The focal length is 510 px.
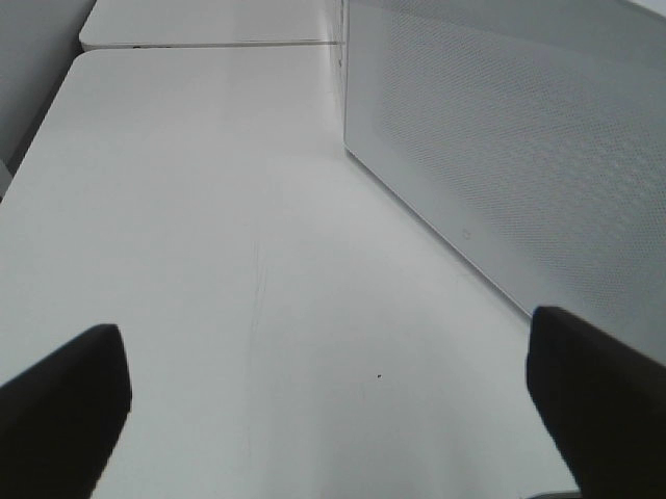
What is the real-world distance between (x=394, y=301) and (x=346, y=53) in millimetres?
232

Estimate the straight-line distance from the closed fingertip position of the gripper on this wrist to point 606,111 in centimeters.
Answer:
24.2

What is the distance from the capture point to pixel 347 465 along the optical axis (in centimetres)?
34.2

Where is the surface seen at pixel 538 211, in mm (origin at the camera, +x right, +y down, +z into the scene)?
(143, -11, 356)

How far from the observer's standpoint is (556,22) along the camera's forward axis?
28.8cm

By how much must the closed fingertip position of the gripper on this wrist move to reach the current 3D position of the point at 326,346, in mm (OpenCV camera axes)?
(-4, 61, 279)

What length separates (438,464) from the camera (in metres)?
0.343

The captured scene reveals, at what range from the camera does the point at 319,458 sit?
34.4cm

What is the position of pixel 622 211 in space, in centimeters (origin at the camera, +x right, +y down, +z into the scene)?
(16.9, -0.9, 30.0)

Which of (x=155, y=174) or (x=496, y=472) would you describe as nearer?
(x=496, y=472)

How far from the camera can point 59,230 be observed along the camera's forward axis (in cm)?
48.0

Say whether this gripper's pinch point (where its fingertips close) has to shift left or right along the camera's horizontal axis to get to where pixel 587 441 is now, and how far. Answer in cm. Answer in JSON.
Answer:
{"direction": "right", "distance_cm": 4.9}

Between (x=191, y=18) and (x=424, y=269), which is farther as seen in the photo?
(x=191, y=18)

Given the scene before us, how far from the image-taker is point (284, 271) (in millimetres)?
447

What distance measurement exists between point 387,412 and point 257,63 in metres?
0.479

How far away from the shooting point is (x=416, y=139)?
1.438ft

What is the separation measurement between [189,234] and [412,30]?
26.1 centimetres

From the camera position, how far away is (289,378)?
0.382m

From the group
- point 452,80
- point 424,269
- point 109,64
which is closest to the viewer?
point 452,80

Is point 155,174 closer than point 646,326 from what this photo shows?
No

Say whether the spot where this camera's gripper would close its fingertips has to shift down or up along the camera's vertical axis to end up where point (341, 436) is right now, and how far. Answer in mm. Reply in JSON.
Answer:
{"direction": "down", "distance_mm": 112}

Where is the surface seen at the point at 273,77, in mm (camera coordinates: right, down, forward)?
(-73, -189, 650)

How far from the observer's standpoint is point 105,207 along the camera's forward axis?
0.499 meters

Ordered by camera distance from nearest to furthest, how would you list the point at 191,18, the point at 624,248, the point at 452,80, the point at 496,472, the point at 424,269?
1. the point at 624,248
2. the point at 496,472
3. the point at 452,80
4. the point at 424,269
5. the point at 191,18

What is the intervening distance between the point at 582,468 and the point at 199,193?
1.493 feet

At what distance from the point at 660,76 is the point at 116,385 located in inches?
10.70

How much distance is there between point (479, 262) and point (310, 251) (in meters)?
0.147
